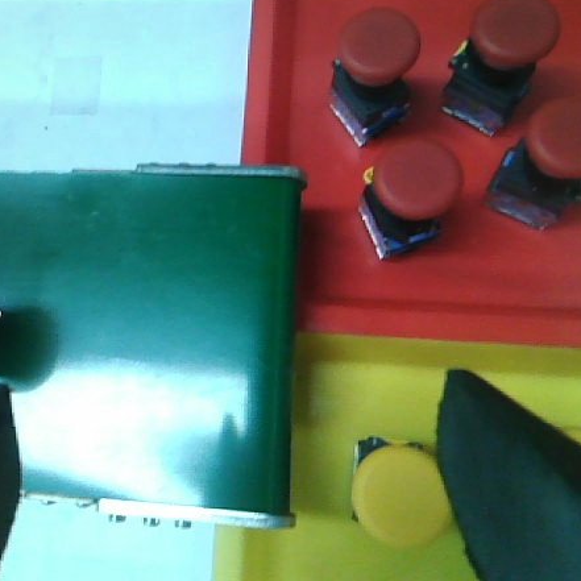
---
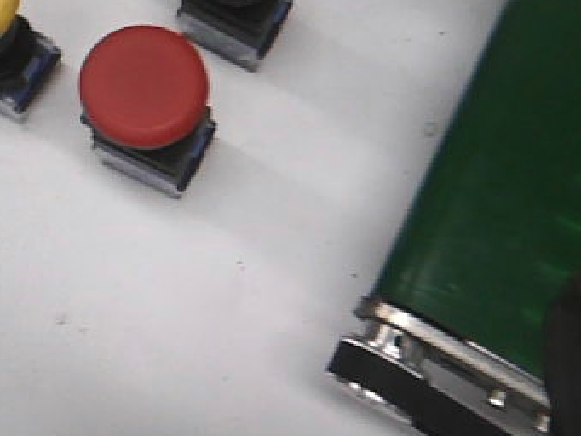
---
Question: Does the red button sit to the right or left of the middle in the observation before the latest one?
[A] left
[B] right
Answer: B

